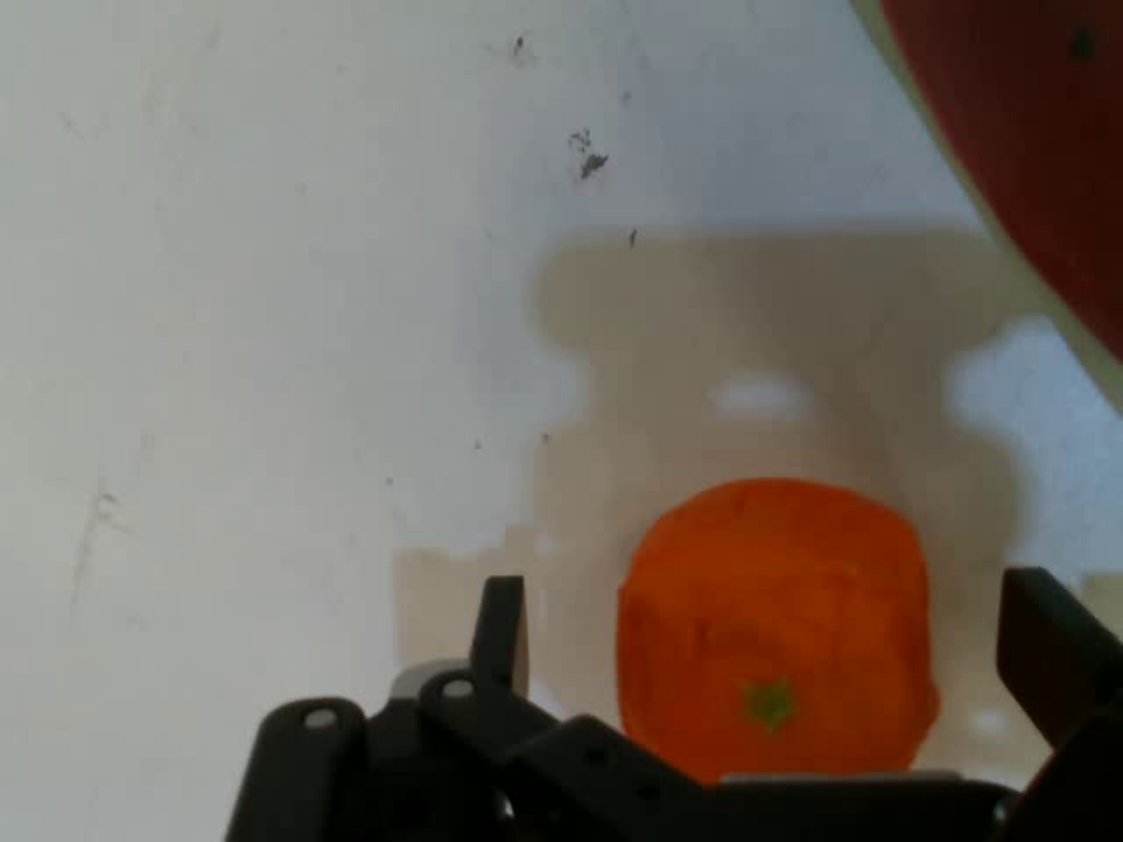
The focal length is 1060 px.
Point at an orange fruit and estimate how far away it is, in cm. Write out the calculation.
Position in the image: (772, 628)
Opposite edges: (618, 636), (928, 620)
Size in the image = √((928 - 618)² + (636 - 620)²) = 310 px
True size ≈ 5.4 cm
Depth = focal length × true size / size in the image = 1060 × 5.4 / 310 = 18.5 cm
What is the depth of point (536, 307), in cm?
23.9
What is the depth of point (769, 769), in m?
0.18
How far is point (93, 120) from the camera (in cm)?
27.0
